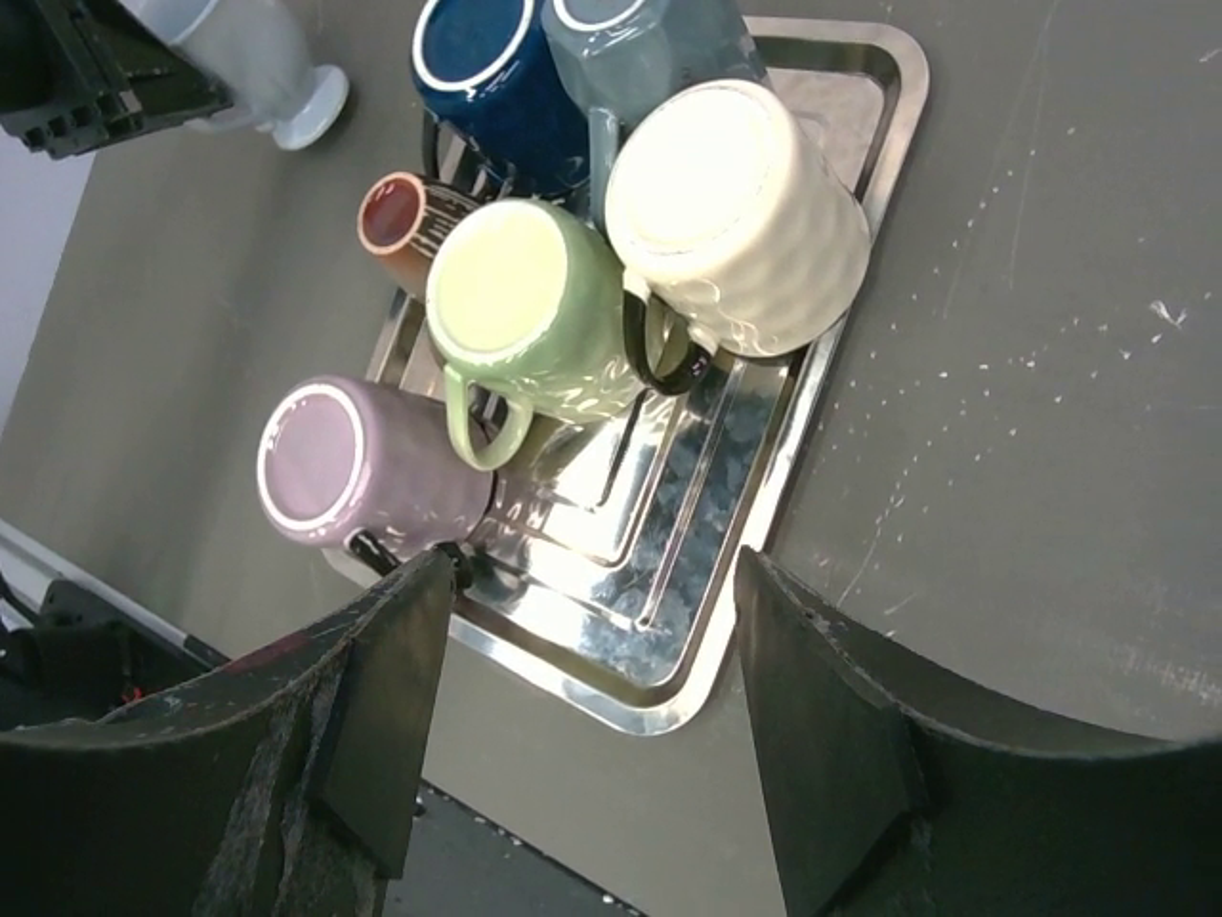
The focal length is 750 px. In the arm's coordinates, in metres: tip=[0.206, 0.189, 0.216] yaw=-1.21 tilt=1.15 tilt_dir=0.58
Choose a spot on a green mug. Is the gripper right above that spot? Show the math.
Green mug: pixel (524, 297)
Spot straight below the gripper: (800, 607)
Offset right in the picture ≈ -0.087 m
Offset up in the picture ≈ 0.123 m
Picture right, in the arm's axes = (cos(yaw), sin(yaw)) = (cos(-1.21), sin(-1.21)) = (0.353, -0.936)
Picture up, in the arm's axes = (-sin(yaw), cos(yaw)) = (0.936, 0.353)
Move = offset right × picture right + offset up × picture up = -0.087 × (0.353, -0.936) + 0.123 × (0.936, 0.353) = (0.084, 0.125) m
New position = tip + move = (0.206, 0.189) + (0.084, 0.125) = (0.290, 0.314) m
Distance to move = √(0.084² + 0.125²) = 0.151 m
Lined up (within 0.02 m)? 0.151 ≥ 0.02, so no
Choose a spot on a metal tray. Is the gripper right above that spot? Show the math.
Metal tray: pixel (613, 533)
Spot straight below the gripper: (800, 607)
Offset right in the picture ≈ -0.090 m
Offset up in the picture ≈ 0.037 m
Picture right, in the arm's axes = (cos(yaw), sin(yaw)) = (cos(-1.21), sin(-1.21)) = (0.353, -0.936)
Picture up, in the arm's axes = (-sin(yaw), cos(yaw)) = (0.936, 0.353)
Move = offset right × picture right + offset up × picture up = -0.090 × (0.353, -0.936) + 0.037 × (0.936, 0.353) = (0.003, 0.097) m
New position = tip + move = (0.206, 0.189) + (0.003, 0.097) = (0.209, 0.286) m
Distance to move = √(0.003² + 0.097²) = 0.097 m
Lined up (within 0.02 m)? 0.097 ≥ 0.02, so no
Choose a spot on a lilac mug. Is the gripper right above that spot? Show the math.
Lilac mug: pixel (358, 469)
Spot straight below the gripper: (800, 607)
Offset right in the picture ≈ -0.176 m
Offset up in the picture ≈ 0.059 m
Picture right, in the arm's axes = (cos(yaw), sin(yaw)) = (cos(-1.21), sin(-1.21)) = (0.353, -0.936)
Picture up, in the arm's axes = (-sin(yaw), cos(yaw)) = (0.936, 0.353)
Move = offset right × picture right + offset up × picture up = -0.176 × (0.353, -0.936) + 0.059 × (0.936, 0.353) = (-0.007, 0.186) m
New position = tip + move = (0.206, 0.189) + (-0.007, 0.186) = (0.199, 0.375) m
Distance to move = √((-0.007)² + 0.186²) = 0.186 m
Lined up (within 0.02 m)? 0.186 ≥ 0.02, so no
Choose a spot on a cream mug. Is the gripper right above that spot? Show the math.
Cream mug: pixel (732, 220)
Spot straight below the gripper: (800, 607)
Offset right in the picture ≈ 0.003 m
Offset up in the picture ≈ 0.132 m
Picture right, in the arm's axes = (cos(yaw), sin(yaw)) = (cos(-1.21), sin(-1.21)) = (0.353, -0.936)
Picture up, in the arm's axes = (-sin(yaw), cos(yaw)) = (0.936, 0.353)
Move = offset right × picture right + offset up × picture up = 0.003 × (0.353, -0.936) + 0.132 × (0.936, 0.353) = (0.125, 0.044) m
New position = tip + move = (0.206, 0.189) + (0.125, 0.044) = (0.331, 0.233) m
Distance to move = √(0.125² + 0.044²) = 0.133 m
Lined up (within 0.02 m)? 0.133 ≥ 0.02, so no
